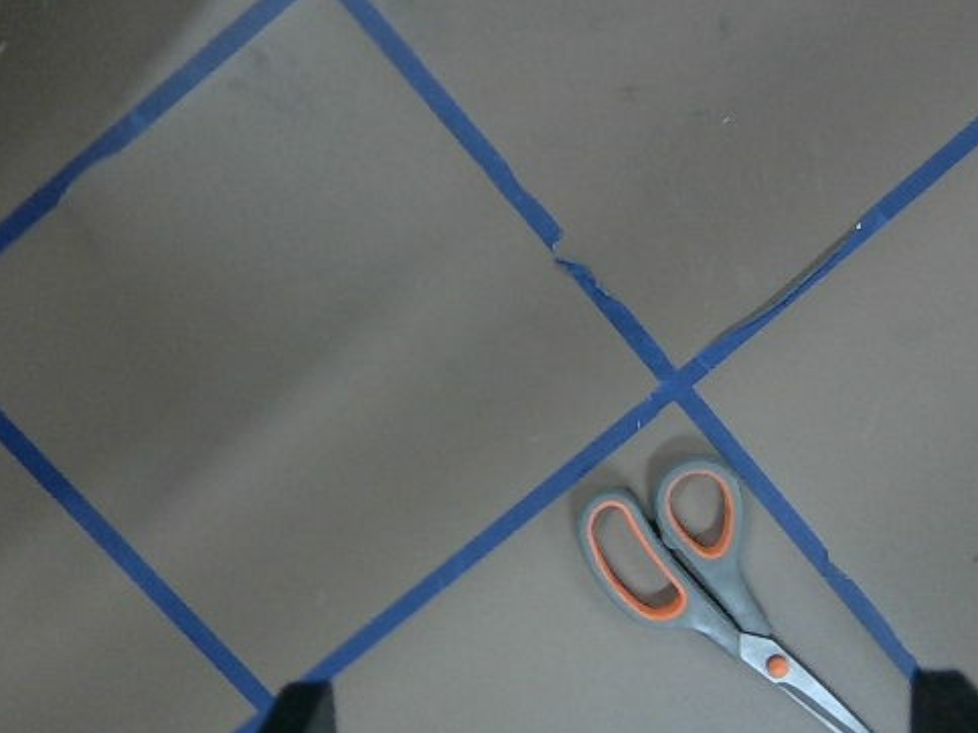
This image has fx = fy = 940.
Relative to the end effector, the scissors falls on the right.
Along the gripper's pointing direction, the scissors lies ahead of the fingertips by 26.8 cm.
